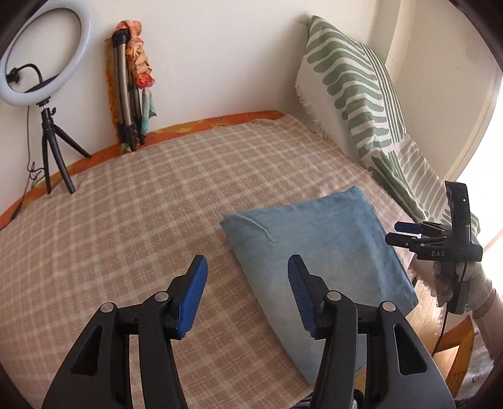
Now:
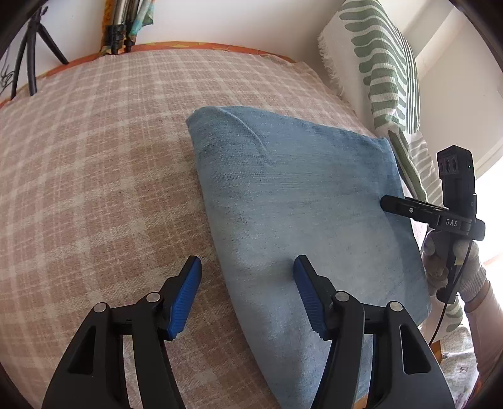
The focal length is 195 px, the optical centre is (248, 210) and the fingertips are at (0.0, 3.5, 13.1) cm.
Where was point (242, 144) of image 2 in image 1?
[257, 236]
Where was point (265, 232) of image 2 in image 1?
[279, 280]
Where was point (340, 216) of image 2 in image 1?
[324, 259]
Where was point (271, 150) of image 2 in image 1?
[273, 235]
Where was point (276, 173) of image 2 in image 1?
[279, 247]
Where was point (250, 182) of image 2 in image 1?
[265, 256]
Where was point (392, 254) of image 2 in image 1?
[368, 273]
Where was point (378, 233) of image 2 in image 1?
[355, 263]
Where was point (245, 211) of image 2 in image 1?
[266, 273]
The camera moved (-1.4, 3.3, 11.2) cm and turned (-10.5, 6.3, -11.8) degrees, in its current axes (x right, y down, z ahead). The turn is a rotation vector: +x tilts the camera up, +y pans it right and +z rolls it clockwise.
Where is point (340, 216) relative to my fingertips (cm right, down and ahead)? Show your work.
Same point in image 1: (324, 259)
Lens distortion: small
Corrected for the turn = (324, 259) rotated by (10.5, -6.3, 11.8) degrees = (291, 233)
Parallax in x = 291 − 340 = -49 px
Pixels from centre = 291 − 248 = 43 px
Depth = (focal length × move right − pixels from centre × move ahead) ÷ parallax = (195 × (-1.4) − 43 × 11.2) ÷ (-49) = (-273 − 481.6) ÷ (-49) = -754.6 ÷ (-49) = 15.4 cm
Right of the camera ≈ 7.9 cm
Down from the camera ≈ 0.6 cm
Offset = (right, down, depth) − fingertips = (7.9, 0.6, 15.4) − (0.0, 3.5, 13.1) = (7.9, -2.9, 2.3) cm
If I closed now, would that point be between the fingertips? no
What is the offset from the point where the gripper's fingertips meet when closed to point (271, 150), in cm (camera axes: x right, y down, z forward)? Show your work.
Same point in image 1: (273, 235)
Lens distortion: small
Corrected for the turn = (273, 235) rotated by (10.5, -6.3, 11.8) degrees = (250, 202)
Parallax in y = 202 − 150 = 52 px
Pixels from centre = 202 − 210 = -8 px
Depth = (focal length × move down − pixels from centre × move ahead) ÷ parallax = (195 × 3.3 − (-8) × 11.2) ÷ 52 = (643.5 − (-89.6)) ÷ 52 = 733.1 ÷ 52 = 14.1 cm
Right of the camera ≈ 1.8 cm
Down from the camera ≈ -4.5 cm
Offset = (right, down, depth) − fingertips = (1.8, -4.5, 14.1) − (0.0, 3.5, 13.1) = (1.8, -8.0, 1.0) cm
If I closed now, would that point be between the fingertips? no
